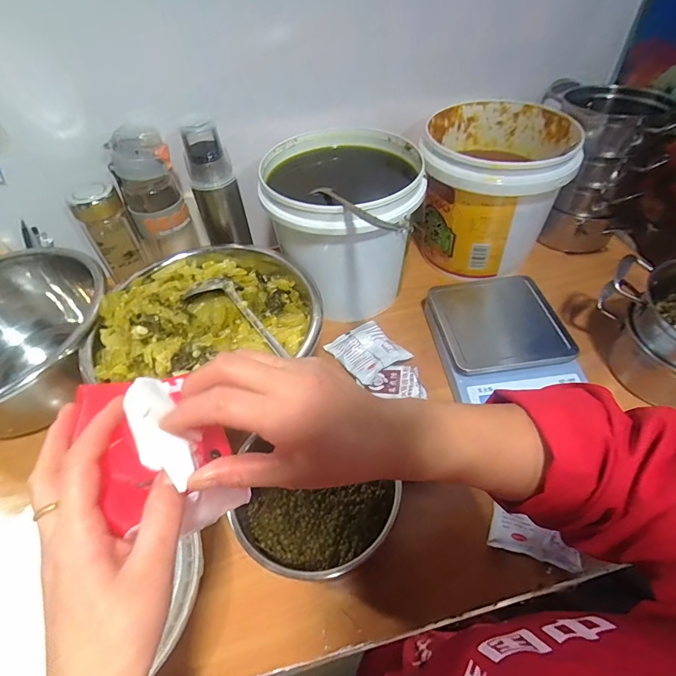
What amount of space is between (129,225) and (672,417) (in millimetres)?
637

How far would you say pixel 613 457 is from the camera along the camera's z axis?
0.250 meters

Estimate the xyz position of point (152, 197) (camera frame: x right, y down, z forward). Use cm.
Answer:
(-26.5, -20.0, 57.6)

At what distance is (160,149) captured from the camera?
1.700ft

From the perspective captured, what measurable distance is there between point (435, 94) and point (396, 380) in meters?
0.541

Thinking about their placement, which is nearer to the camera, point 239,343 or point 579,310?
point 239,343

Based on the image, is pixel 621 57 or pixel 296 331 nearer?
pixel 296 331

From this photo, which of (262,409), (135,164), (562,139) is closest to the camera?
(262,409)

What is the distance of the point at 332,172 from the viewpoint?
72.9 cm

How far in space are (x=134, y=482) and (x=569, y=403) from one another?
0.927 feet

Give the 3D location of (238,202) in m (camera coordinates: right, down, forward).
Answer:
(-0.144, -0.197, 0.582)

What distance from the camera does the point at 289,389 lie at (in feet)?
0.694

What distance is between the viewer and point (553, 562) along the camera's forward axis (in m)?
0.371

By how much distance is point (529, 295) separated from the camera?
542mm

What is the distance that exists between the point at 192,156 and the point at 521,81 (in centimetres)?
52.6

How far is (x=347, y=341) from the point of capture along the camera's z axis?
0.550 metres

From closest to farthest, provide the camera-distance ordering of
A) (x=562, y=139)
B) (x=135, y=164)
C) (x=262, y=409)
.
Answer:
1. (x=262, y=409)
2. (x=135, y=164)
3. (x=562, y=139)

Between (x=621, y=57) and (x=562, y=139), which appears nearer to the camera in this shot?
(x=562, y=139)

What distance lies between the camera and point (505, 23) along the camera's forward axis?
23.15 inches

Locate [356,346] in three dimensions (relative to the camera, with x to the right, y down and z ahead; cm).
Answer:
(2.5, 1.1, 54.4)

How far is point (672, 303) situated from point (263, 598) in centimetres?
55.1

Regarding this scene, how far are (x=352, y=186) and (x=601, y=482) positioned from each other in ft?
1.978

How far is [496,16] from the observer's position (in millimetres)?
589
